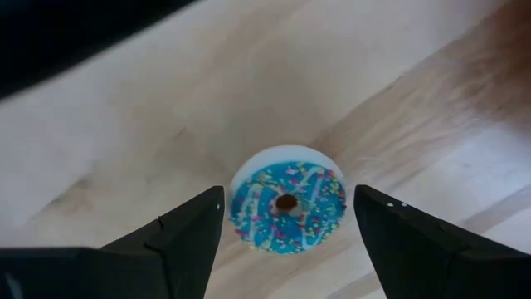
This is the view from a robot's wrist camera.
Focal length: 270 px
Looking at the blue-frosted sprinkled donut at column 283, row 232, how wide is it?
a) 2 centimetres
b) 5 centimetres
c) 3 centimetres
b
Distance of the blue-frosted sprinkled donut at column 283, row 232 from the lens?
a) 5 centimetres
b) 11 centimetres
b
